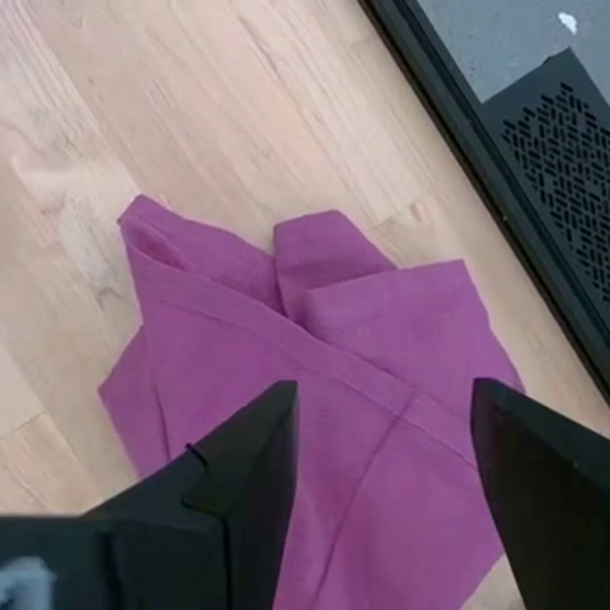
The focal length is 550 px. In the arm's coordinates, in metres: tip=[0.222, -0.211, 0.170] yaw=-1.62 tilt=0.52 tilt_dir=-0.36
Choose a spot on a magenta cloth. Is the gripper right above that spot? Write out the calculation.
Magenta cloth: pixel (316, 316)
Spot straight below the gripper: (294, 391)
Gap right in the image: about 0.006 m
Gap up in the image: about 0.035 m
Image right, in the arm's axes = (cos(yaw), sin(yaw)) = (cos(-1.62), sin(-1.62)) = (-0.049, -0.999)
Image up, in the arm's axes = (-sin(yaw), cos(yaw)) = (0.999, -0.049)
Move = gap right * image right + gap up * image up = 0.006 * (-0.049, -0.999) + 0.035 * (0.999, -0.049) = (0.035, -0.008) m
New position = tip + move = (0.222, -0.211) + (0.035, -0.008) = (0.257, -0.219) m
Distance to move = sqrt(0.035^2 + (-0.008)^2) = 0.036 m
Lined up (within 0.02 m)? 0.036 >= 0.02, so no
